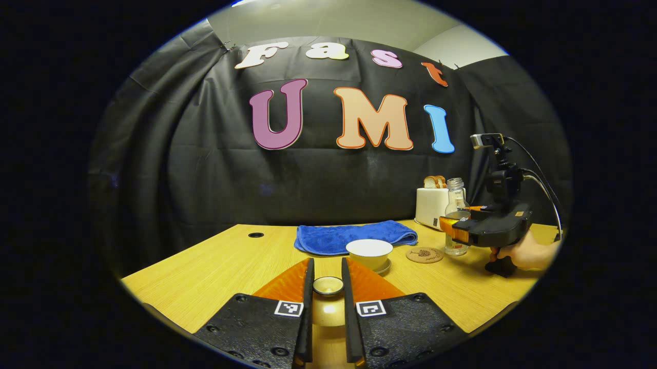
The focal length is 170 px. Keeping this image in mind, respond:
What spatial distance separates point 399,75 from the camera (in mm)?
609

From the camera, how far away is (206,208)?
1.786 ft

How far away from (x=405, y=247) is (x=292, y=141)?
1.695 feet

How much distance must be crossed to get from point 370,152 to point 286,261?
20.32 inches

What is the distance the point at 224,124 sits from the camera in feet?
1.829

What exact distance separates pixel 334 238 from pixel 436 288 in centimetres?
27.8

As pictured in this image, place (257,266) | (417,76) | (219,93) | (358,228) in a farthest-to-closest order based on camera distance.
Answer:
(417,76)
(219,93)
(358,228)
(257,266)

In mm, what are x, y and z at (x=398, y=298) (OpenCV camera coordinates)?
(39, 69, 64)

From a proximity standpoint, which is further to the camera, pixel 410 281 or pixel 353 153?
pixel 353 153

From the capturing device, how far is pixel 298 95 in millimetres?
473

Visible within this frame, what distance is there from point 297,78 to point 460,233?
828 millimetres

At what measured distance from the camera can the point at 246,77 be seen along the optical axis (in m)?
0.551

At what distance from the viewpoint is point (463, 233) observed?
195mm

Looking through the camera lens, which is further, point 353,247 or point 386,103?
point 386,103

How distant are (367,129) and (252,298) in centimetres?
65.6

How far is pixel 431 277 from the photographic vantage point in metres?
0.204

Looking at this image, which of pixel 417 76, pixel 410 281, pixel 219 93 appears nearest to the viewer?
pixel 410 281

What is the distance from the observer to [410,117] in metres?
0.616

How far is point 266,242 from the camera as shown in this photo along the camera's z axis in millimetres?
429

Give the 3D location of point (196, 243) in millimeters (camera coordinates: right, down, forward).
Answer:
(-579, 276, 515)

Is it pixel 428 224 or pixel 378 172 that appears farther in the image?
pixel 378 172

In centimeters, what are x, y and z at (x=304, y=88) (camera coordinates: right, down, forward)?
(-9.5, -48.0, 57.4)

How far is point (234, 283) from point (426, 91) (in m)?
1.132
